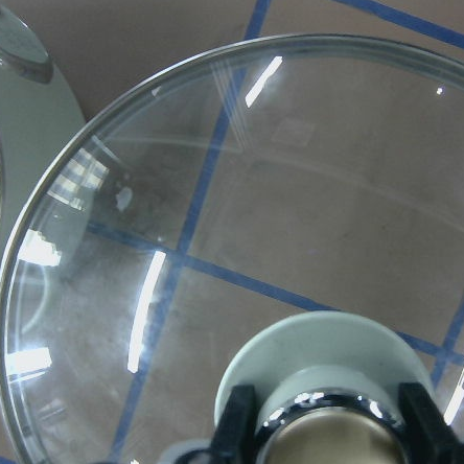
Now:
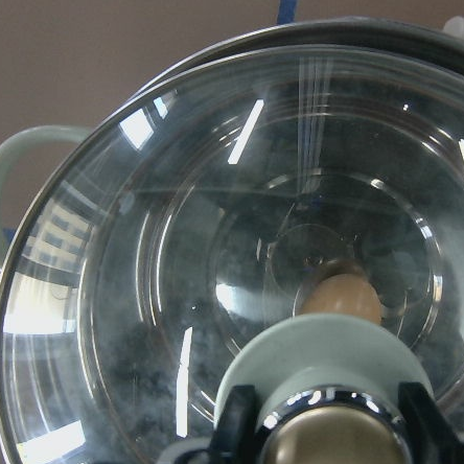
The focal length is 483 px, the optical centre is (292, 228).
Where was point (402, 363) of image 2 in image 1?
moved
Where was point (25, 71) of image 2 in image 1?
out of view
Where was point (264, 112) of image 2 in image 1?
out of view
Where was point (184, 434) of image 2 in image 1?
out of view
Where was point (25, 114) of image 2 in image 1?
out of view
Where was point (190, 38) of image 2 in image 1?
out of view
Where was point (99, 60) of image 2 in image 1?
out of view
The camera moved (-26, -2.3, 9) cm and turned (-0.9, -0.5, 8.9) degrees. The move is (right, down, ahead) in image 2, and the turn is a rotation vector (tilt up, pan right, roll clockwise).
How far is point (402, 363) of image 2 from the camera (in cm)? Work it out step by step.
In image 1: it moved, so can't triangulate
Depth by eye ≈ 14.7 cm
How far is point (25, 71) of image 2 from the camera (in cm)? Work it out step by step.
In image 1: out of view, so can't triangulate
Depth by eye ≈ 30.2 cm
